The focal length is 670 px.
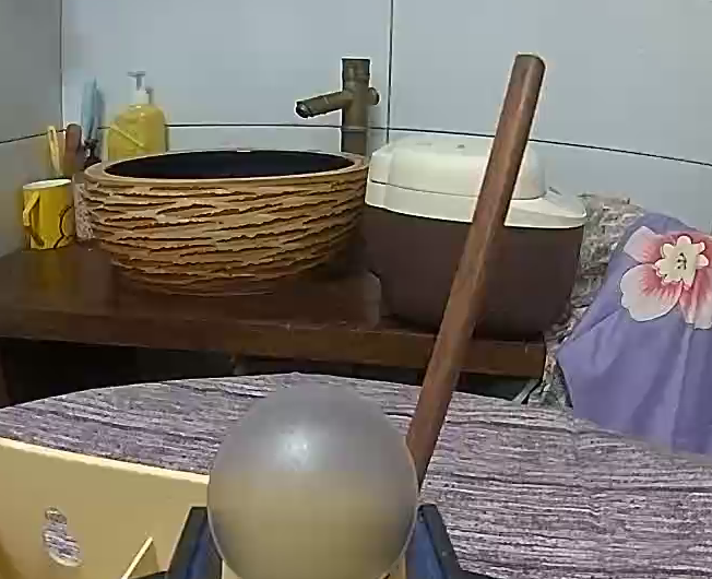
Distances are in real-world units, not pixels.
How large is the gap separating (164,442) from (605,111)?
0.92 m

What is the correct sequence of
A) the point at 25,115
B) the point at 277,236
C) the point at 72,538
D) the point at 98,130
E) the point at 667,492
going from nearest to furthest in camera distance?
the point at 72,538 < the point at 667,492 < the point at 277,236 < the point at 25,115 < the point at 98,130

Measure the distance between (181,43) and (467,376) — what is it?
77.0 cm

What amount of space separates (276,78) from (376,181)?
0.50 meters

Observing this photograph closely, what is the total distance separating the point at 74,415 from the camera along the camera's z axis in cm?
48.4

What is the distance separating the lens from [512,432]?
484 millimetres

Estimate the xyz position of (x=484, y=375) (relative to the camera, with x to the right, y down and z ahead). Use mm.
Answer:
(138, 90, 706)

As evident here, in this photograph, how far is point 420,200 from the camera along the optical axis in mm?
644

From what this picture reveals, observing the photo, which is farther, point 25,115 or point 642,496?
point 25,115

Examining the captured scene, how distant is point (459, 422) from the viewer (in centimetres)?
49.8

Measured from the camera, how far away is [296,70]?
108.9cm

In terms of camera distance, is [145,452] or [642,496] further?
[145,452]

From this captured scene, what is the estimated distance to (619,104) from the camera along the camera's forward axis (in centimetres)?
105.3

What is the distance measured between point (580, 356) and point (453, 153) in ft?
0.81

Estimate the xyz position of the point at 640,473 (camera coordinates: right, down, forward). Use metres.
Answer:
(0.201, 0.124, 0.427)

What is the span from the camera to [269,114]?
1.11 meters

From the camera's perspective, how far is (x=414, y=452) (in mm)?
141

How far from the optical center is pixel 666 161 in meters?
1.07

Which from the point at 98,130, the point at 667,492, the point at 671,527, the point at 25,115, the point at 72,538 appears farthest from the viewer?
the point at 98,130

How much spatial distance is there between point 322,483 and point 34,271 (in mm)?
910

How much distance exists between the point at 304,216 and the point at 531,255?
0.858 feet

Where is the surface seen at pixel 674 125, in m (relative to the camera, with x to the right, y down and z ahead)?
(0.552, -0.294, 1.051)

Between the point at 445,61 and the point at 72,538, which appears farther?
the point at 445,61
